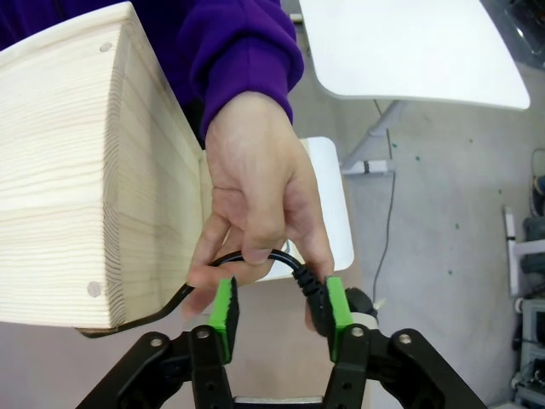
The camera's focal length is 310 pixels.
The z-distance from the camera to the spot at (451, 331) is 132.4 cm.
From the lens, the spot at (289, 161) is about 18.9 cm away.
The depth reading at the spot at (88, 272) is 13.1 cm.
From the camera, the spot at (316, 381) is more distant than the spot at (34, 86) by 29.5 cm.
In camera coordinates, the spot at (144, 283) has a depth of 18.1 cm.
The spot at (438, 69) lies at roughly 56.8 cm from the camera.
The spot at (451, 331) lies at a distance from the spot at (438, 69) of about 132.2 cm.
